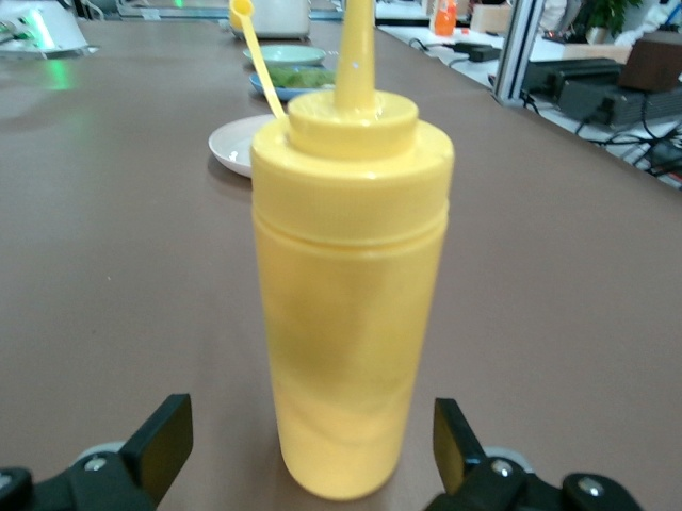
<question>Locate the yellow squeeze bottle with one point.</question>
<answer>[352, 289]</answer>
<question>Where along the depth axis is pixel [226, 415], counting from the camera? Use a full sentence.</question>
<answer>The camera sees pixel [226, 415] at a depth of 229 mm.</answer>
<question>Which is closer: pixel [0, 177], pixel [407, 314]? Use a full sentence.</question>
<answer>Of pixel [0, 177] and pixel [407, 314], the lower depth value goes to pixel [407, 314].</answer>
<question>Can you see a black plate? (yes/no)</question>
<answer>no</answer>
